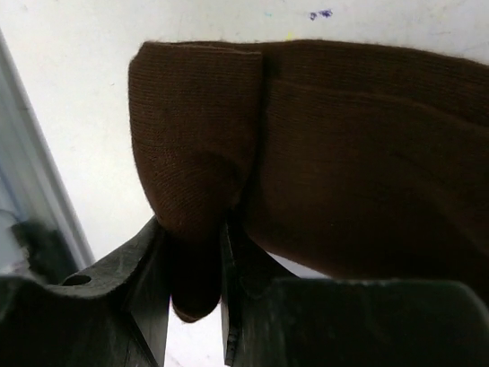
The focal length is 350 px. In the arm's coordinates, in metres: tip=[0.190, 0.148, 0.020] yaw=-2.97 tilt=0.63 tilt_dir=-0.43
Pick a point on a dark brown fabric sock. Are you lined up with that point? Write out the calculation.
Dark brown fabric sock: at (346, 150)
Where the gripper would land if lowered straight down: (213, 198)
Error right in the image ≈ 0.053 m
Error up in the image ≈ 0.043 m
Image right, in the arm's axes = (cos(yaw), sin(yaw)) = (cos(-2.97), sin(-2.97)) = (-0.985, -0.171)
Image up, in the arm's axes = (-sin(yaw), cos(yaw)) = (0.171, -0.985)
Move = error right · image right + error up · image up = 0.053 · (-0.985, -0.171) + 0.043 · (0.171, -0.985) = (-0.045, -0.051) m
Goal = tip + move = (0.190, 0.148) + (-0.045, -0.051) = (0.145, 0.097) m
Length of the move = √((-0.045)² + (-0.051)²) = 0.068 m
Lined up (within 0.02 m)? 0.068 ≥ 0.02, so no
